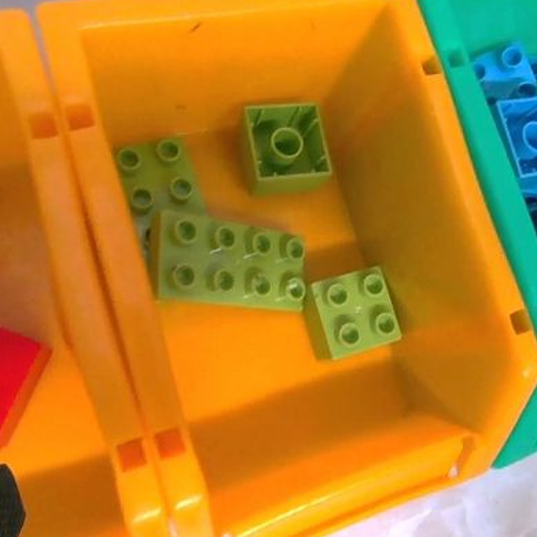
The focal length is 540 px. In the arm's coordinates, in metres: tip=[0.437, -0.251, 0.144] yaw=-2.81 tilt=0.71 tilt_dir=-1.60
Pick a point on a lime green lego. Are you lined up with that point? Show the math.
Lime green lego: at (349, 309)
Going straight down, the gripper lands at: (187, 444)
Offset right in the image ≈ 0.058 m
Offset up in the image ≈ 0.053 m
Image right, in the arm's axes = (cos(yaw), sin(yaw)) = (cos(-2.81), sin(-2.81)) = (-0.946, -0.326)
Image up, in the arm's axes = (-sin(yaw), cos(yaw)) = (0.326, -0.946)
Move = offset right × image right + offset up × image up = 0.058 × (-0.946, -0.326) + 0.053 × (0.326, -0.946) = (-0.038, -0.069) m
Target = tip + move = (0.437, -0.251) + (-0.038, -0.069) = (0.399, -0.320) m
Distance to move = √((-0.038)² + (-0.069)²) = 0.079 m
Lined up (within 0.02 m)? 0.079 ≥ 0.02, so no
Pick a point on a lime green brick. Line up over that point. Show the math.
Lime green brick: at (206, 258)
Going straight down, the gripper lands at: (187, 444)
Offset right in the image ≈ 0.001 m
Offset up in the image ≈ 0.068 m
Image right, in the arm's axes = (cos(yaw), sin(yaw)) = (cos(-2.81), sin(-2.81)) = (-0.946, -0.326)
Image up, in the arm's axes = (-sin(yaw), cos(yaw)) = (0.326, -0.946)
Move = offset right × image right + offset up × image up = 0.001 × (-0.946, -0.326) + 0.068 × (0.326, -0.946) = (0.021, -0.065) m
Target = tip + move = (0.437, -0.251) + (0.021, -0.065) = (0.458, -0.316) m
Distance to move = √(0.021² + (-0.065)²) = 0.068 m
Already lined up (within 0.02 m)? 0.068 ≥ 0.02, so no
